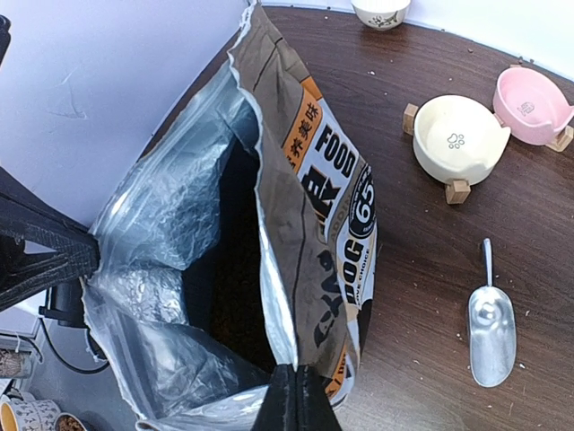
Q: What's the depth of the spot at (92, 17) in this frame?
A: Roughly 0.384 meters.
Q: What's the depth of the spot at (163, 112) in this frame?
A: Roughly 0.602 meters.
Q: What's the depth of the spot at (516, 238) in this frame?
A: Roughly 0.329 meters.
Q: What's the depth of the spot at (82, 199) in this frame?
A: Roughly 0.517 meters.
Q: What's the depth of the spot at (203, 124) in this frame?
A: Roughly 0.122 meters.
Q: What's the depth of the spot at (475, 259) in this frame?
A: Roughly 0.338 meters.
